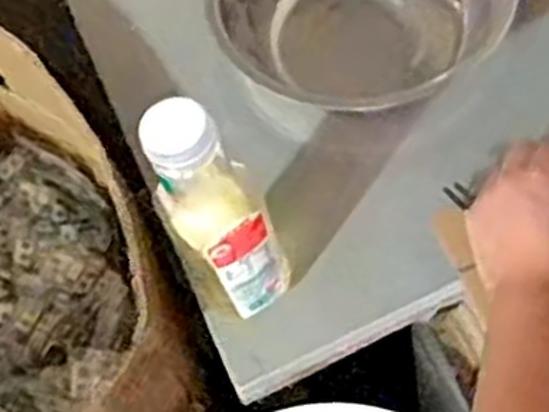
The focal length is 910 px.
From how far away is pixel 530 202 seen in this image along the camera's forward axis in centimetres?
59.2

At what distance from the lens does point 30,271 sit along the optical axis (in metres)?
0.962

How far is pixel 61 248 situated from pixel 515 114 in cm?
48.4

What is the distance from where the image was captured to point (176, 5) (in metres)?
0.847

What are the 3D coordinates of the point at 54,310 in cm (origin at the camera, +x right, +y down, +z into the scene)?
(-21.1, 10.1, 92.8)

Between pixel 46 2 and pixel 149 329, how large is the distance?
0.370 metres

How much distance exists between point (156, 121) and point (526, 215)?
0.247 metres

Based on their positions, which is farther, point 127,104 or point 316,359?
point 127,104

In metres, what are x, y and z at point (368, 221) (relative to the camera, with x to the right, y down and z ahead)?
(0.073, 0.012, 0.712)

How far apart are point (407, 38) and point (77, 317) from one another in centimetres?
41.4

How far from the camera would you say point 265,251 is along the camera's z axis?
625 millimetres

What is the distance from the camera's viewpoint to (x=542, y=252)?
1.906 ft

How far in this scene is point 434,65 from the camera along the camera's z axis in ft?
2.643

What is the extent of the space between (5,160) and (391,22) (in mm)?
456

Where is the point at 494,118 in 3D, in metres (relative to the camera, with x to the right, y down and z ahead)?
(0.183, -0.072, 0.742)

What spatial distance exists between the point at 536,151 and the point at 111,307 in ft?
1.545

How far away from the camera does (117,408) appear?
0.644 meters

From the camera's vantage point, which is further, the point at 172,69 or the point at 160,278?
the point at 172,69

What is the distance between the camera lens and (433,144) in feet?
2.426

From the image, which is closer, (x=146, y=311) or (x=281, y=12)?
(x=146, y=311)

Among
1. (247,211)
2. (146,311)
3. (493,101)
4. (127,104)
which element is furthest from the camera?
(127,104)

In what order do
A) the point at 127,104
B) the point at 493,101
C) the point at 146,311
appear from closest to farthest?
1. the point at 146,311
2. the point at 493,101
3. the point at 127,104

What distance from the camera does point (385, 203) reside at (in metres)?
0.718
